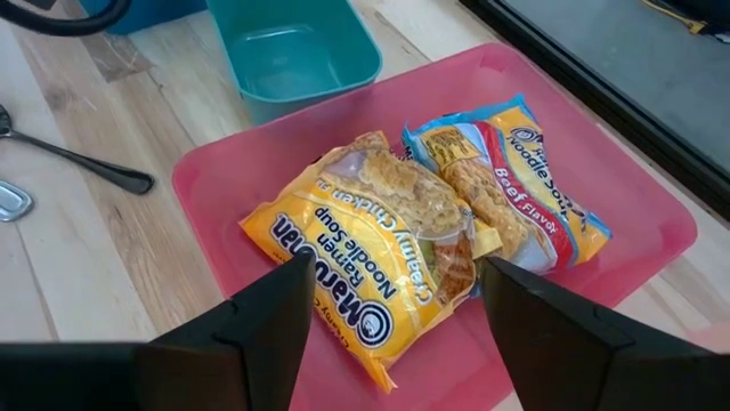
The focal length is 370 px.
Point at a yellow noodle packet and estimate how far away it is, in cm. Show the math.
Location: (368, 212)
Endpoints: (310, 166), (443, 318)
Span in pixels = √((443 - 310)² + (318 - 166)²) = 202 px
Real span ≈ 12.9 cm
Depth = focal length × real span / span in pixels = 370 × 12.9 / 202 = 23.6 cm
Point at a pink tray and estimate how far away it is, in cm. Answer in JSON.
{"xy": [232, 176], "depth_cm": 23.1}
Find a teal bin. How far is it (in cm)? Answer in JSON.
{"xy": [302, 51], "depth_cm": 34.3}
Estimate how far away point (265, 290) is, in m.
0.080
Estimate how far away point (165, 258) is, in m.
0.240
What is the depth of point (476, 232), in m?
0.209
